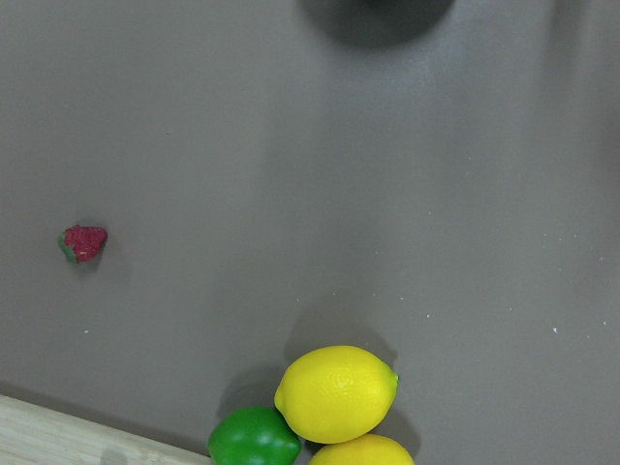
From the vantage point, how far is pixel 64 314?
40.1 centimetres

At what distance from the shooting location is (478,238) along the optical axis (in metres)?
0.361

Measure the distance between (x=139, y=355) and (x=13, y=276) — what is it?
0.459 ft

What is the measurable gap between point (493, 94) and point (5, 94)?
1.429 ft

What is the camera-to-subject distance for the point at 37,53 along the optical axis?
412mm

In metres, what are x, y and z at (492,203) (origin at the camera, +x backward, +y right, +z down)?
(-0.361, 0.146, -0.022)

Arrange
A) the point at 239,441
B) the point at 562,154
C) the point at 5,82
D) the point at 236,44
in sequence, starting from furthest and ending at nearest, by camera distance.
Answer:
the point at 5,82, the point at 236,44, the point at 562,154, the point at 239,441

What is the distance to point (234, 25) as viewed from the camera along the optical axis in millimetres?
390

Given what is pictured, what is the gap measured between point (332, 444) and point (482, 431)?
12.3 centimetres

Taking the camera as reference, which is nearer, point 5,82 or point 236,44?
point 236,44

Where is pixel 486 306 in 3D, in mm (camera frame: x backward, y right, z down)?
(-359, 141, 61)

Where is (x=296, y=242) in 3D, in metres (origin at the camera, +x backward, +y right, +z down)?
(-0.378, -0.012, 0.010)

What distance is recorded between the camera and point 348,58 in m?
0.378

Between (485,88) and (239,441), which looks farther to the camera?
(485,88)

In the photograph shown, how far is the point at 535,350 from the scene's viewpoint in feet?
1.161

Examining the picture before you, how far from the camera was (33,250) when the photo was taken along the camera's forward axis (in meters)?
0.407

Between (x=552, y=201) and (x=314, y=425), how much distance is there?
0.824 ft

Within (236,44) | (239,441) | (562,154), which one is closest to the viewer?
(239,441)

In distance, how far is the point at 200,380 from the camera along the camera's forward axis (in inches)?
15.14

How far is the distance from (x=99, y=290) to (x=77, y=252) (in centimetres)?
4.4

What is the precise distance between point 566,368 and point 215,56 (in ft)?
1.270

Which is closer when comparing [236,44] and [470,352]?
[470,352]

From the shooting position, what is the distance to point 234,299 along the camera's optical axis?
0.383 meters
